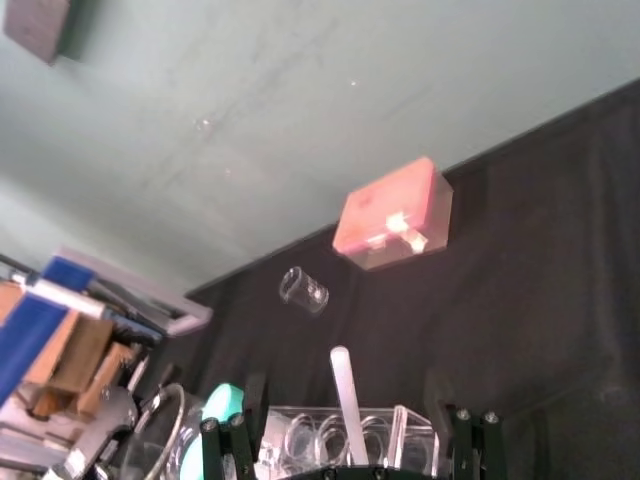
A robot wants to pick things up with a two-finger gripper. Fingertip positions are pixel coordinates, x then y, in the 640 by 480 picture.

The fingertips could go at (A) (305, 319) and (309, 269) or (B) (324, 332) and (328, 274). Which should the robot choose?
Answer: A

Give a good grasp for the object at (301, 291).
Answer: [[293, 314], [321, 272]]

